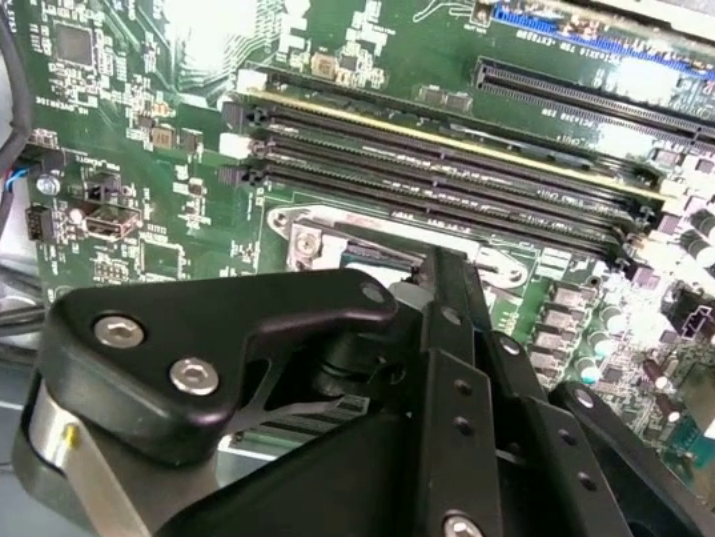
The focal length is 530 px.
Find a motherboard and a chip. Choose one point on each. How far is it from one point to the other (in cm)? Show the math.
Motherboard: pixel (629, 173), depth ≈ 18.6 cm
Chip: pixel (72, 40), depth ≈ 17.4 cm
Gap in the image plane ≈ 19.5 cm
Depth gap = 18.6 − 17.4 = 1.2 cm
Distance = √(gap in the image plane² + depth gap²) = √(19.5² + 1.2²) = 19.5 cm
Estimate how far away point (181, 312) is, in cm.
8.4
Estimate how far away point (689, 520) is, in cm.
9.5
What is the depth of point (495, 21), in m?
0.166
